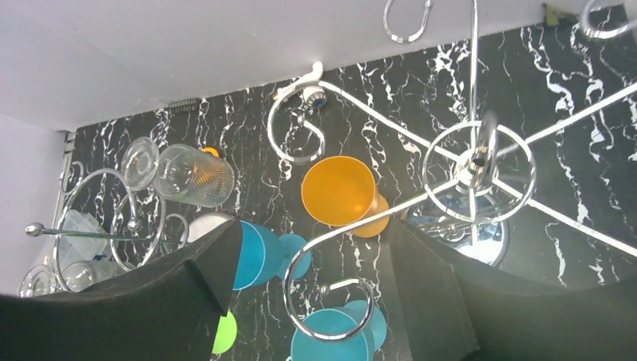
Query: Distance from camera: which is greater, the spot at (39, 31) or the spot at (427, 254)? Format: JSON
Result: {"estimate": "spot at (39, 31)"}
Query: Distance from camera: which is greater, the spot at (187, 131) or the spot at (586, 34)? Format: JSON
Result: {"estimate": "spot at (187, 131)"}
Query: Distance from camera: which is greater, the spot at (252, 249) or the spot at (200, 304)? Format: JSON
Result: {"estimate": "spot at (252, 249)"}
